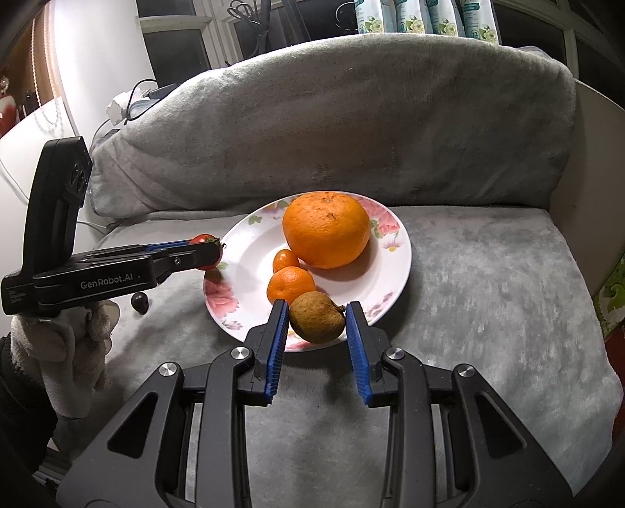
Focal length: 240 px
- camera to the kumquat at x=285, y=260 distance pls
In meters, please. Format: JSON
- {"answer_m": 0.204}
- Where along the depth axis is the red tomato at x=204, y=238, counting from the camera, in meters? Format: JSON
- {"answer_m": 0.183}
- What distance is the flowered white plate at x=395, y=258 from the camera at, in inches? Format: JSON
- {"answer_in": 7.1}
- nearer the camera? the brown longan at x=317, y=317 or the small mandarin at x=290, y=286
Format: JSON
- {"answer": "brown longan"}
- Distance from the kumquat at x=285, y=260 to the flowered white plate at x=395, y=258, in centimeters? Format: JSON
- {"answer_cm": 9.1}
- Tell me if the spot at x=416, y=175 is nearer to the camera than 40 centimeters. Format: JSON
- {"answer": true}
